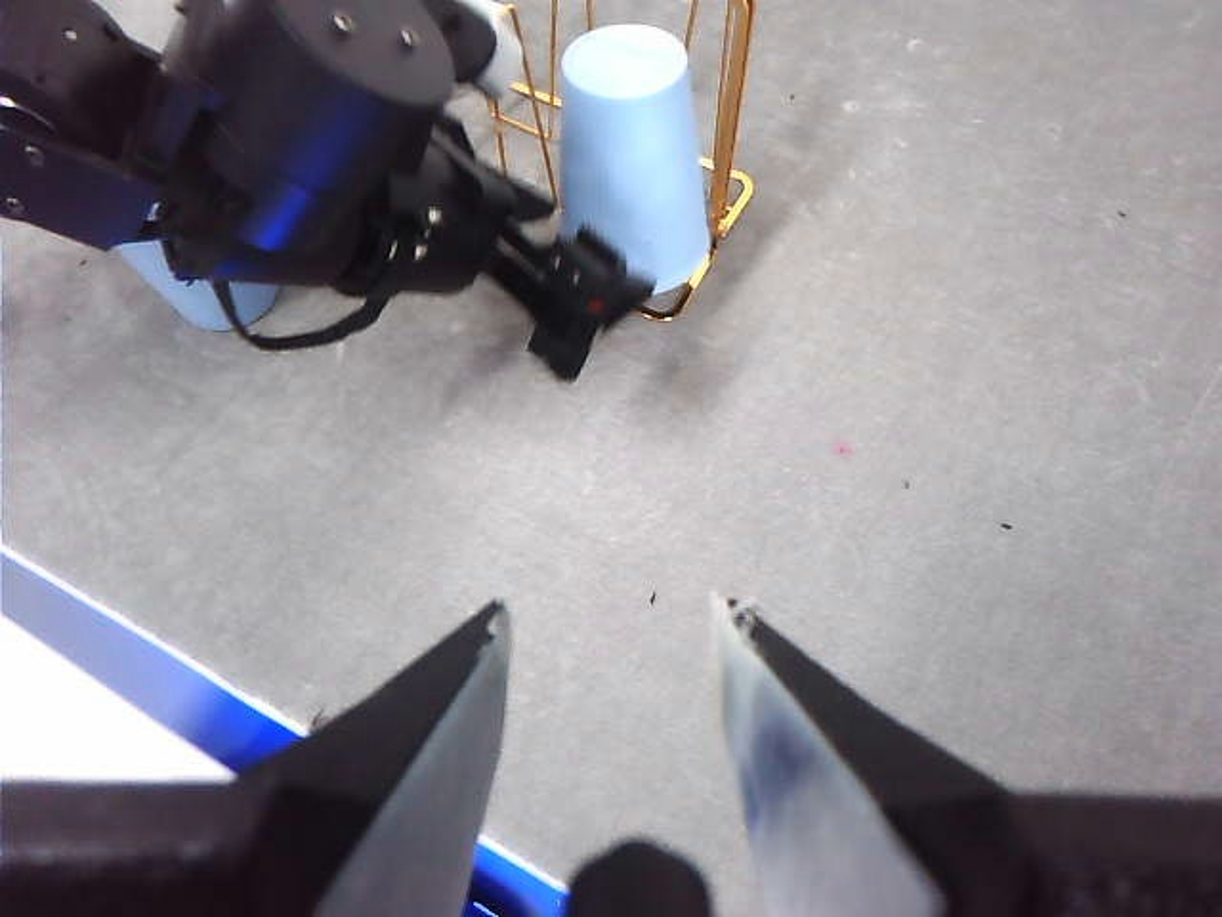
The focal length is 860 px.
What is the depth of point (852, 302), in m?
0.505
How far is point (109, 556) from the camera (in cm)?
42.1
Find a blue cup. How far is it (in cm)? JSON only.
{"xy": [631, 144], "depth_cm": 38.5}
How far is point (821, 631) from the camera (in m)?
0.414
